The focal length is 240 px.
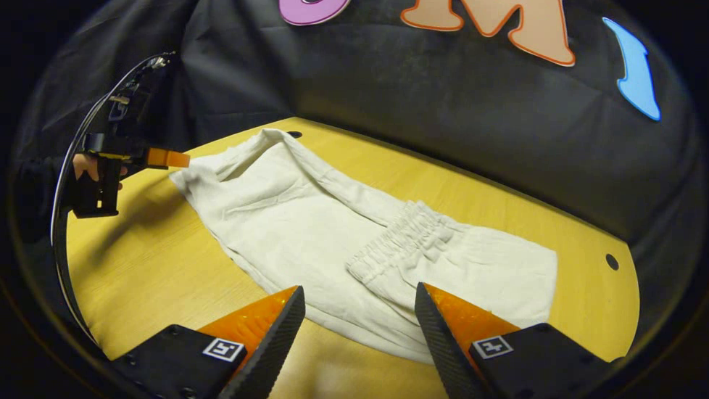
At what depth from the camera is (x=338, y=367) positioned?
0.160m

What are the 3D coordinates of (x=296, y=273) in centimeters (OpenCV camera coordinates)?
(-6.4, 9.3, 23.7)

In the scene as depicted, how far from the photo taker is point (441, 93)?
42.3 cm

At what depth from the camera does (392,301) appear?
0.659 ft

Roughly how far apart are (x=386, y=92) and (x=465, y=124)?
20.2cm

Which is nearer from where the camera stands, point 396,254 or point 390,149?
point 396,254

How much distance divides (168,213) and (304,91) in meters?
0.520

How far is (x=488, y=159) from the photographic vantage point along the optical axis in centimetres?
46.8

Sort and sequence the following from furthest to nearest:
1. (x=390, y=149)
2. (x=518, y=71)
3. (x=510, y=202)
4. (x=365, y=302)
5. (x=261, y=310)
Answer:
(x=390, y=149), (x=510, y=202), (x=518, y=71), (x=365, y=302), (x=261, y=310)

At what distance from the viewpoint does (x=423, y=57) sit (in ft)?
1.251

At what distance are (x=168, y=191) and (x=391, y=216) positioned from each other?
43.1cm

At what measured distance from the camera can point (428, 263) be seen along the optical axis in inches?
9.65

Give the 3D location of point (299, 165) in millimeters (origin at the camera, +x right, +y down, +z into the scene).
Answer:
(-95, -66, 390)

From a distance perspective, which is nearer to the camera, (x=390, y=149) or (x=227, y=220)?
(x=227, y=220)

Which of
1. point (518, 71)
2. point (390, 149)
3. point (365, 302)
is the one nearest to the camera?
point (365, 302)

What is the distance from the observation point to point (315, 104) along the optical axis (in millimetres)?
618

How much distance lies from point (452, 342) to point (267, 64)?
0.800 metres

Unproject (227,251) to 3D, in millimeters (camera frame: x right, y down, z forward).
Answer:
(-164, 77, 261)

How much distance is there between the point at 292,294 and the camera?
0.440ft

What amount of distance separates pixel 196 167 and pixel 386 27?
0.508 meters

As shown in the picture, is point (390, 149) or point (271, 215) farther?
point (390, 149)

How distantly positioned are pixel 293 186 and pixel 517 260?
35.4 centimetres

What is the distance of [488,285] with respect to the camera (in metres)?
0.215
